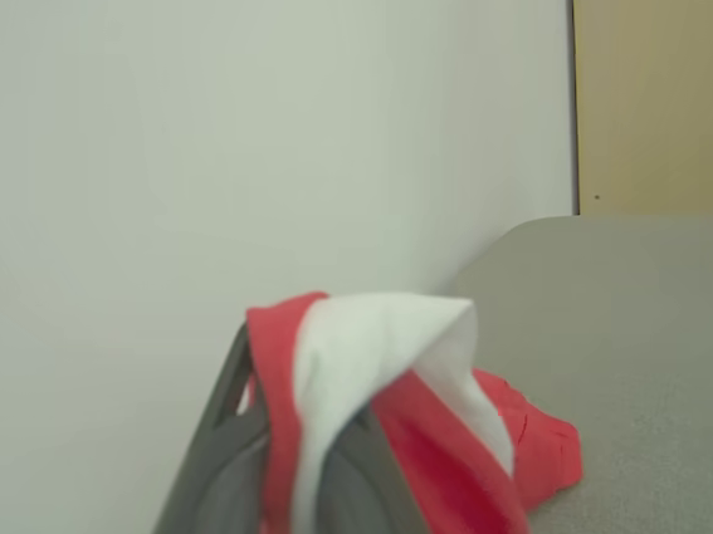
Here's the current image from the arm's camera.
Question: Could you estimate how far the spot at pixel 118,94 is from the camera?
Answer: 54.1 cm

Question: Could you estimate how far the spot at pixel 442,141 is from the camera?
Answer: 112.5 cm

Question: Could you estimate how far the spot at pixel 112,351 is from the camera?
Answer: 55.6 cm

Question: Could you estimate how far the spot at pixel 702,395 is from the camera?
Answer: 61.5 cm

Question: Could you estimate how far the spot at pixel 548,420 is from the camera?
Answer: 54.5 cm

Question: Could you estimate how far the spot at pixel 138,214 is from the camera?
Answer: 57.0 cm

